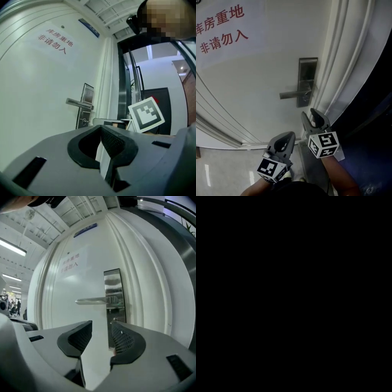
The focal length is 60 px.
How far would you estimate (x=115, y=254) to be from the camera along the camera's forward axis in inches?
9.28

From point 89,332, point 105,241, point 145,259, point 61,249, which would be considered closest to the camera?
point 89,332

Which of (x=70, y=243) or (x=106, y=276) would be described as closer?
(x=106, y=276)

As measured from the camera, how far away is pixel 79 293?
275 mm

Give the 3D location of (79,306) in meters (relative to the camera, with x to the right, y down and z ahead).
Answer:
(-0.085, 0.057, 0.262)

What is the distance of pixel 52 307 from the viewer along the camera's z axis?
35.9 cm

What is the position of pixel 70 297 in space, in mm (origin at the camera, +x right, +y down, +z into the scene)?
(-148, 22, 295)

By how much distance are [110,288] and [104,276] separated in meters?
0.058

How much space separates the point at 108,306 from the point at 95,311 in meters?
0.059

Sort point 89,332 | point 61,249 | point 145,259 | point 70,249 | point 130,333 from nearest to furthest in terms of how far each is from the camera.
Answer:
1. point 130,333
2. point 89,332
3. point 145,259
4. point 70,249
5. point 61,249

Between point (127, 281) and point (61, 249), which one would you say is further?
point (61, 249)

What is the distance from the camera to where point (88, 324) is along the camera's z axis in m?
0.095

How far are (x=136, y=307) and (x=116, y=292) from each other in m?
0.083

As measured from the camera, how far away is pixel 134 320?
145mm

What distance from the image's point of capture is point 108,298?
150 millimetres

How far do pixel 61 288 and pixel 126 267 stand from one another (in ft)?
1.254

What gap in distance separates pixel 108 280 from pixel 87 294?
10.8 centimetres

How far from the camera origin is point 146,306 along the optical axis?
0.130 metres

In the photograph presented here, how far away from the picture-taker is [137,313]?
141 mm

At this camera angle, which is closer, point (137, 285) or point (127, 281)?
point (137, 285)

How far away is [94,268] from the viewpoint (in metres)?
0.266

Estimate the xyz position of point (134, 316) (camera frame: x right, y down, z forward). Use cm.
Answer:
(10.8, 6.7, 14.8)

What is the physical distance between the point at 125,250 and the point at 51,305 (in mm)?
571
